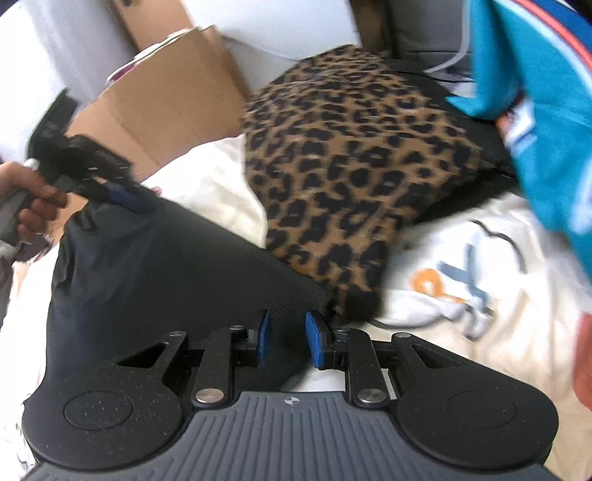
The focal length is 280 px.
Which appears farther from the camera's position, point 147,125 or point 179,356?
point 147,125

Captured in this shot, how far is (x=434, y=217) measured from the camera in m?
0.187

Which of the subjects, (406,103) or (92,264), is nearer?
(406,103)

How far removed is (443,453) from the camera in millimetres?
35

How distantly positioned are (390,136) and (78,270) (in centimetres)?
42.8

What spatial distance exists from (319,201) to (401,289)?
0.089 meters

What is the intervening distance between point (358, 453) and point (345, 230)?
0.160m

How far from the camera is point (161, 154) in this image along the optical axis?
464mm

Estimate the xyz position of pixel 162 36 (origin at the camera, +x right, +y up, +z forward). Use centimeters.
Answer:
(-34.3, 56.3, 49.3)

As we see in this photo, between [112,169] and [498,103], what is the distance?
0.367m

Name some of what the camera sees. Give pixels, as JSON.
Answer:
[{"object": "black shorts", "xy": [155, 266]}]

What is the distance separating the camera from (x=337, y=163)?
0.200m

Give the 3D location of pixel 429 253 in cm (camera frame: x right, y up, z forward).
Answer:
(9.6, -0.1, 17.9)

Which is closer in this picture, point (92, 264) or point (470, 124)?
point (470, 124)

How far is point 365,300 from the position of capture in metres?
0.161

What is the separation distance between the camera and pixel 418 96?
22.5cm

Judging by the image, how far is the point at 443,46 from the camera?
404 millimetres

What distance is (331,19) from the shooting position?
1.008 feet
